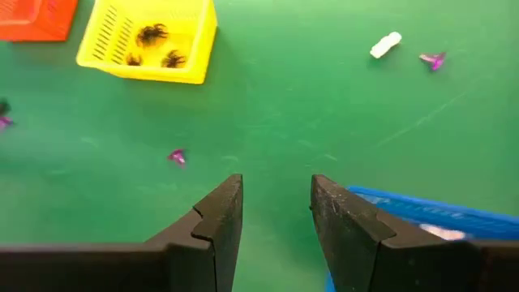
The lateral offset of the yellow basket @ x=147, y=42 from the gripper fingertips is 16.3 cm left.
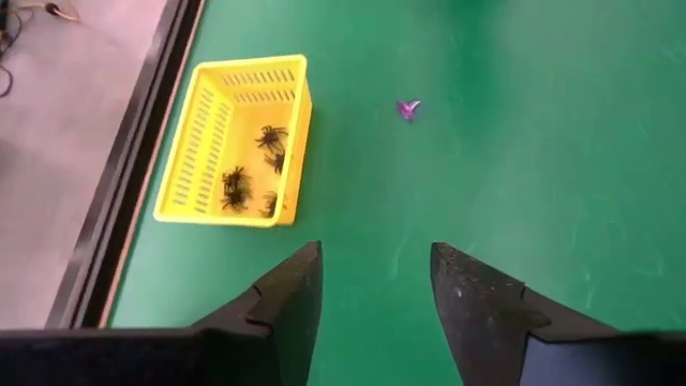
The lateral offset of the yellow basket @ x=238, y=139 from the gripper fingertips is 12.0 cm left.
